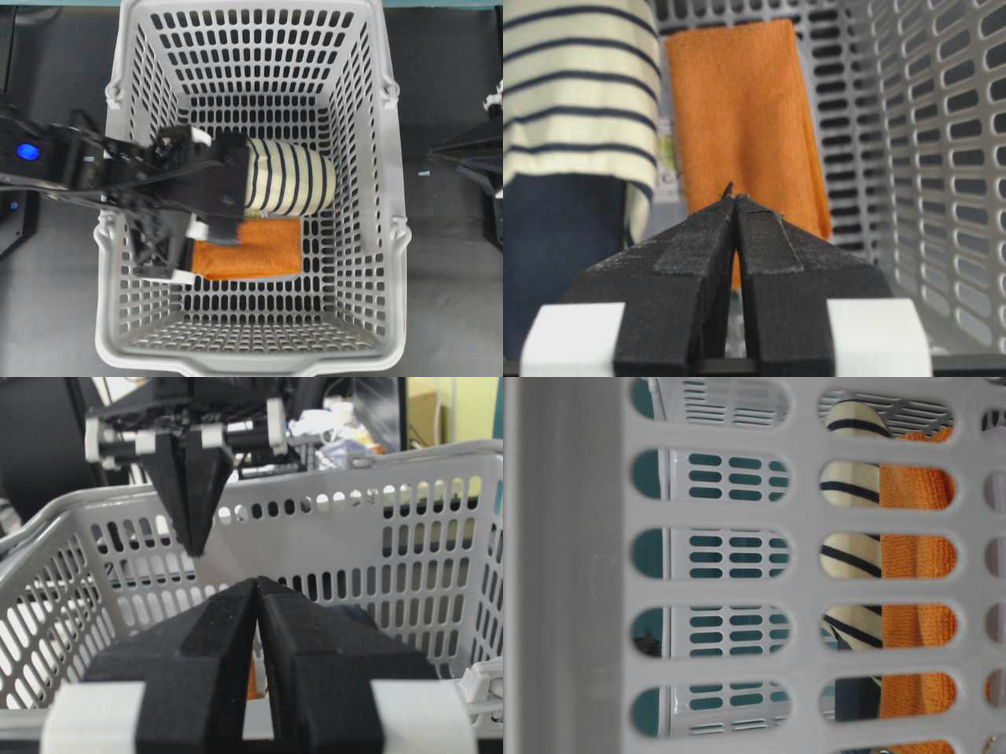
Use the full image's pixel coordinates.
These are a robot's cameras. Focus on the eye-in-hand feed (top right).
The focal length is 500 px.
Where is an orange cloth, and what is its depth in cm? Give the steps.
Pixel: (742, 118)
Edges: (679, 148), (812, 125)
Size in pixels = sqrt((812 - 679)^2 + (148 - 125)^2) = 135 px
Physical size ≈ 7.9 cm
Distance = focal length * physical size / size in pixels = 500 * 7.9 / 135 = 29.3 cm
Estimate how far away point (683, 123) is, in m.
0.283
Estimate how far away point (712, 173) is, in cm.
28.3
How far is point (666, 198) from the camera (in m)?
0.303
